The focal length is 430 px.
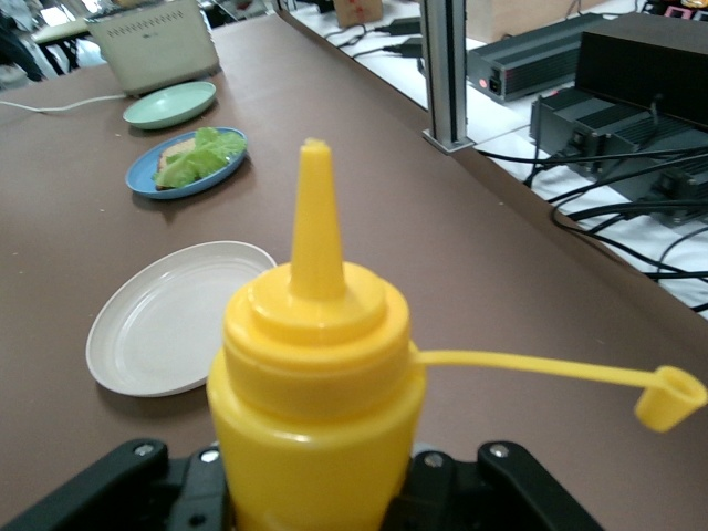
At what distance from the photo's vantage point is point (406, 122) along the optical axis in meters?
0.69

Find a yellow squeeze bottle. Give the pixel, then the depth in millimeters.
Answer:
[315, 420], 82 millimeters

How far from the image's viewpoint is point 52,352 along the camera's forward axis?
453 millimetres

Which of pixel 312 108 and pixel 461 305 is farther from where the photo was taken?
pixel 312 108

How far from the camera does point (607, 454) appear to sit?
0.28 metres

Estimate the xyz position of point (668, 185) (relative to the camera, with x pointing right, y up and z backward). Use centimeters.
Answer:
(30.5, 8.1, -41.5)

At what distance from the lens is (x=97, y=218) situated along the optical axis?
647mm

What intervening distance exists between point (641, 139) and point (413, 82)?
18.63 inches

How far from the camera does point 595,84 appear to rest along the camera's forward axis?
0.53 meters

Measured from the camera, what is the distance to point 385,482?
0.298 feet

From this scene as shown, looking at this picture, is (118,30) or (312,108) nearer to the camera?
(312,108)

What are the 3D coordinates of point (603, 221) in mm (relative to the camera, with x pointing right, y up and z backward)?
(251, 47, -434)

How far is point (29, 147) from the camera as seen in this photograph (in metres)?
0.94

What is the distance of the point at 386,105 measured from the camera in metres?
0.75

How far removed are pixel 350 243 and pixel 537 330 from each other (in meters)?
0.22

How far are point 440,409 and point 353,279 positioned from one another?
0.879 feet

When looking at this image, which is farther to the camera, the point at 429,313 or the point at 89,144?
the point at 89,144

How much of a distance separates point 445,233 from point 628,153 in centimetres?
20.3
